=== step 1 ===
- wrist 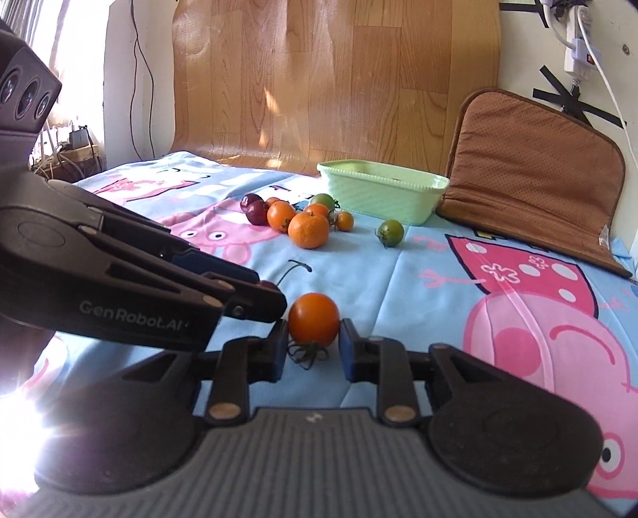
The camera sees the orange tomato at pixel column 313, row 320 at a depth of 13.9 centimeters.
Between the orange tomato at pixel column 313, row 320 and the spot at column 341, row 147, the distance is 49.9 centimeters.
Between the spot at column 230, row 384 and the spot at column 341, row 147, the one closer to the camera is the spot at column 230, row 384.
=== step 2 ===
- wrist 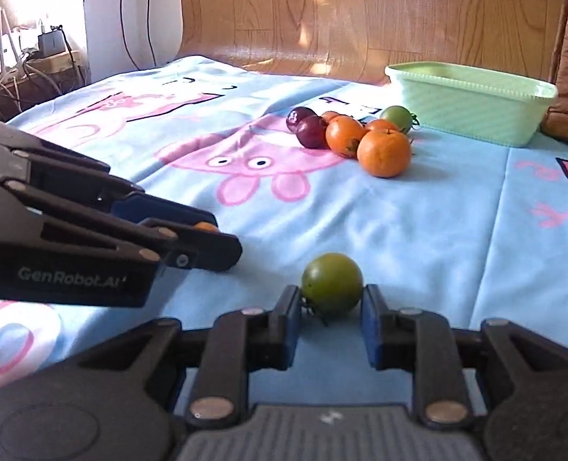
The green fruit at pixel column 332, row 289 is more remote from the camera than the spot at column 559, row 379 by 8.9 centimeters.
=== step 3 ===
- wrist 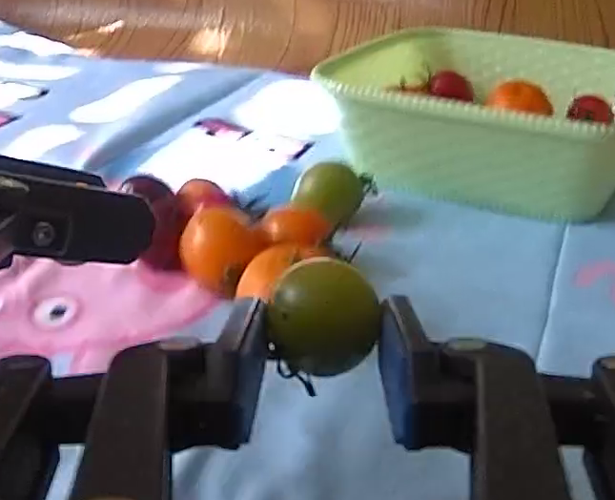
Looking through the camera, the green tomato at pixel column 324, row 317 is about 13.7 centimeters away.
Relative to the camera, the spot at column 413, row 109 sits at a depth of 30.8 centimeters.
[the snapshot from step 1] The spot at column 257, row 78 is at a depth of 56.5 centimeters.
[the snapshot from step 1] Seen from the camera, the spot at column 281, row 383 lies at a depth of 14.3 centimeters.
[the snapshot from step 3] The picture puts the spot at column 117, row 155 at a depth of 39.0 centimeters.
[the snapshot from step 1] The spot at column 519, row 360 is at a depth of 15.2 centimeters.
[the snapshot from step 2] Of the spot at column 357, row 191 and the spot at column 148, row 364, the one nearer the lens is the spot at column 148, row 364.
